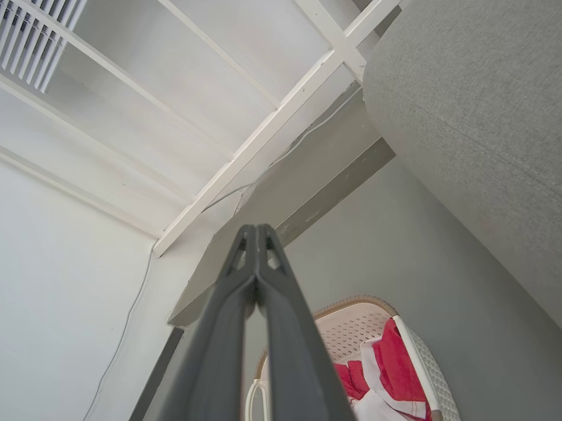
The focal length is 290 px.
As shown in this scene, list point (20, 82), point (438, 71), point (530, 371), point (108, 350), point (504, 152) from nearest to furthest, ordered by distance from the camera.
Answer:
point (504, 152)
point (438, 71)
point (530, 371)
point (20, 82)
point (108, 350)

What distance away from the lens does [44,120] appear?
2.471 ft

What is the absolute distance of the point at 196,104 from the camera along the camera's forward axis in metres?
0.931

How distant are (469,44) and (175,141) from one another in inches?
35.32

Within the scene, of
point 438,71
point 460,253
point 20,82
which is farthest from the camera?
point 20,82

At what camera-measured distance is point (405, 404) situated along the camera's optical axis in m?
0.398

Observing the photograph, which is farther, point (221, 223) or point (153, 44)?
point (221, 223)

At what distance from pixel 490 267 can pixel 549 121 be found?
34.6 cm

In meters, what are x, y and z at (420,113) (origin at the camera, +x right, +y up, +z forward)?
(0.138, 0.097, 0.300)

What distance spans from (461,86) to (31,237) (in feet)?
3.303

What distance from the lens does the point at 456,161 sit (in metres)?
0.262

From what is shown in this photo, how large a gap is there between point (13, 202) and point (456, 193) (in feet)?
3.302

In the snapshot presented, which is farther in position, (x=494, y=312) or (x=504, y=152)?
(x=494, y=312)

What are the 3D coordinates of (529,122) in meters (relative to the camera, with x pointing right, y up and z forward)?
(0.160, 0.057, 0.198)

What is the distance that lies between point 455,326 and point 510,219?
30.4 cm

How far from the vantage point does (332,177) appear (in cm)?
74.1

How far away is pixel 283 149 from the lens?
102.4 centimetres

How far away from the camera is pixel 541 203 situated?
0.191 meters

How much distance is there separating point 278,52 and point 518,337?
0.876m

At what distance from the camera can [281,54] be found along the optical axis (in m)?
0.891

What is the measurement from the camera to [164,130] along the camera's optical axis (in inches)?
37.19

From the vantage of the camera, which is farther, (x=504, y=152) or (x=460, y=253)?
(x=460, y=253)

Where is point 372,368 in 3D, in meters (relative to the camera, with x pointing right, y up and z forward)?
(0.141, -0.246, 0.462)
